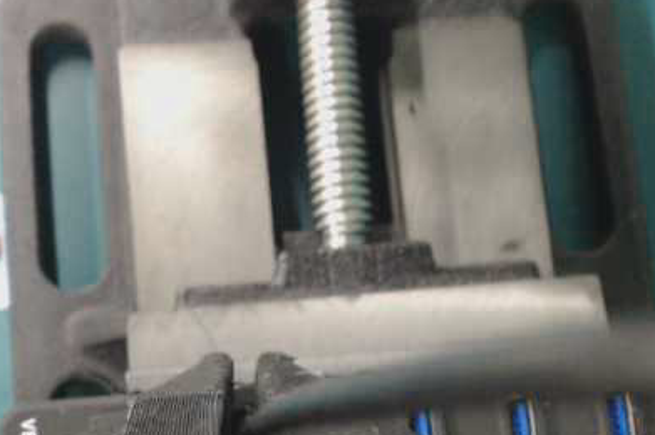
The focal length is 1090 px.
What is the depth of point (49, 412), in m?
0.217
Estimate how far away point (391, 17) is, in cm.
26.3
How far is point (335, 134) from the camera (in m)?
0.242
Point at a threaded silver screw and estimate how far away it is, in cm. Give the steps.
Position in the image: (335, 136)
Edges: (305, 114), (360, 109)
Apparent size = sqrt((360 - 305)^2 + (114 - 109)^2) = 55 px
Actual size ≈ 1.2 cm
Distance = focal length * actual size / apparent size = 1090 * 1.2 / 55 = 23.8 cm
